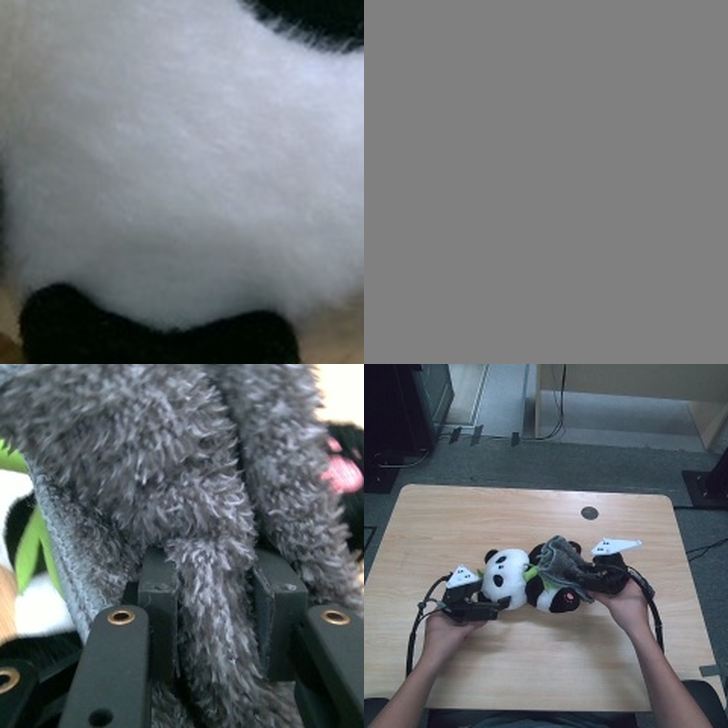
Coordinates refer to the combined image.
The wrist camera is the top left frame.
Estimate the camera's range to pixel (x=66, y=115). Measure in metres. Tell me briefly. Roughly 0.071 m.
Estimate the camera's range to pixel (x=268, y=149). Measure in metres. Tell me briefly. Roughly 0.069 m.
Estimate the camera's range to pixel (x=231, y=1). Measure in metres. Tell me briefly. Roughly 0.067 m.
